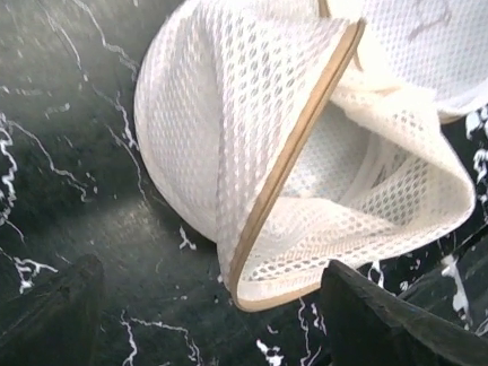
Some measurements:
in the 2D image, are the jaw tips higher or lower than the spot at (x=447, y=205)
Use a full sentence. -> In the 2D image, the jaw tips appear lower than the spot at (x=447, y=205).
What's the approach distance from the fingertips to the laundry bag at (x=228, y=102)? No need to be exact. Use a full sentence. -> Along the gripper's pointing direction, the laundry bag at (x=228, y=102) lies ahead of the fingertips by 6 cm.
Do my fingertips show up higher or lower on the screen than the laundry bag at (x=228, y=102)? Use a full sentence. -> In the photo, the fingertips appear lower than the laundry bag at (x=228, y=102).
